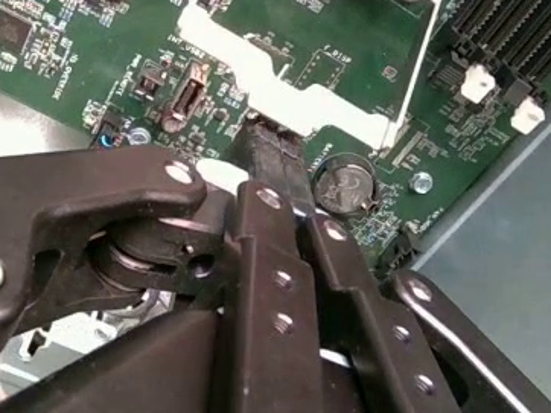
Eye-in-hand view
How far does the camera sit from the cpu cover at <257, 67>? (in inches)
5.6 inches
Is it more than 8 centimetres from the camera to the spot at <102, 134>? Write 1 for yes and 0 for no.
1
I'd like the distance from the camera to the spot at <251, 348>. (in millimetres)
76 millimetres
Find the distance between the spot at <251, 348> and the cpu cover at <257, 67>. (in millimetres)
83 millimetres
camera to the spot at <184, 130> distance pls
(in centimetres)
20.5 centimetres
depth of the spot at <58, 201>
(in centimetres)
8.7 centimetres
